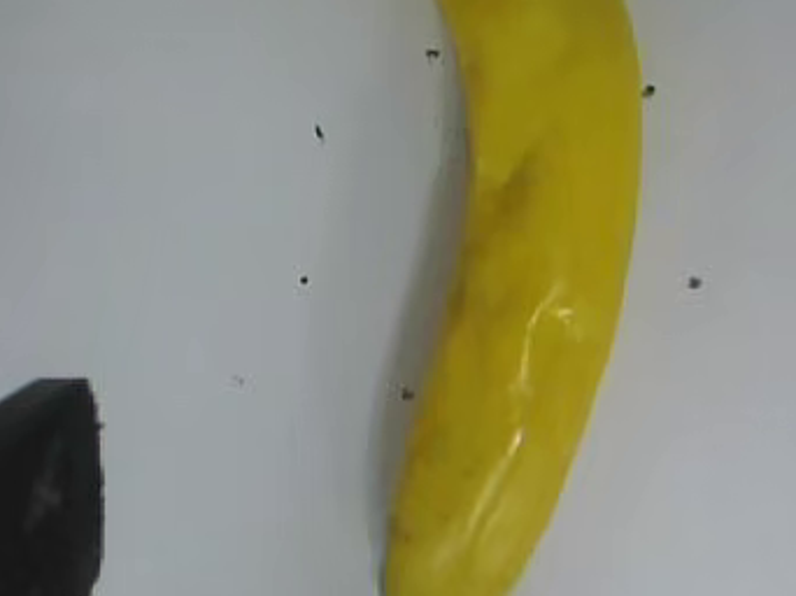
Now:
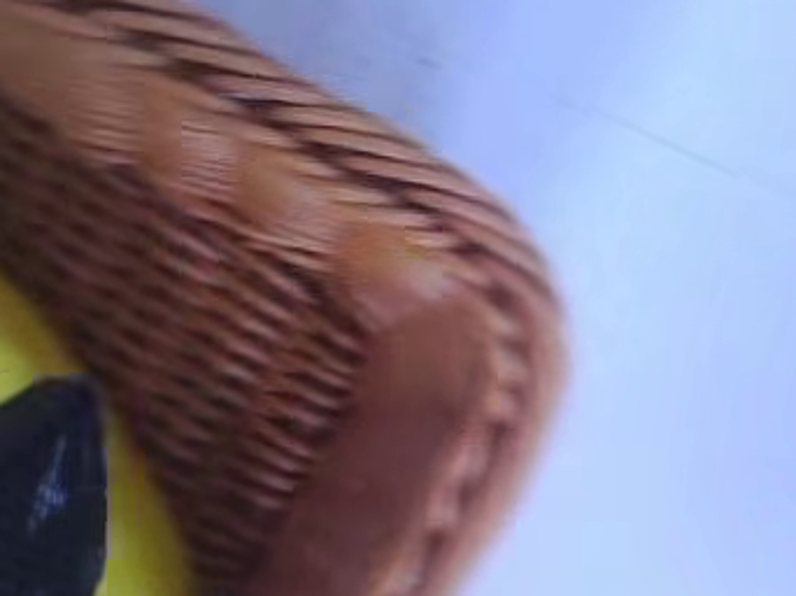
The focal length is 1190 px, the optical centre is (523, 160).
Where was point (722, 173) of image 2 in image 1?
out of view
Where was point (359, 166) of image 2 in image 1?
out of view
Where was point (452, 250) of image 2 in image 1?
out of view
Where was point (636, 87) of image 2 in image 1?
out of view
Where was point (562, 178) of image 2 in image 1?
out of view
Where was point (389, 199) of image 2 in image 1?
out of view
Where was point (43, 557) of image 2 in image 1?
on the gripper
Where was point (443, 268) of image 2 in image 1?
out of view
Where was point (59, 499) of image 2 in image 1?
on the gripper
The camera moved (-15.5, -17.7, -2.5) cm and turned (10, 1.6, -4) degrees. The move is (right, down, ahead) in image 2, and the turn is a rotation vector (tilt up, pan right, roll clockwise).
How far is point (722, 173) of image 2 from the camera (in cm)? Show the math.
In image 1: out of view, so can't triangulate
Depth: about 28.2 cm
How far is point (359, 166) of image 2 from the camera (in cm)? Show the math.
In image 1: out of view, so can't triangulate
Depth: about 19.4 cm
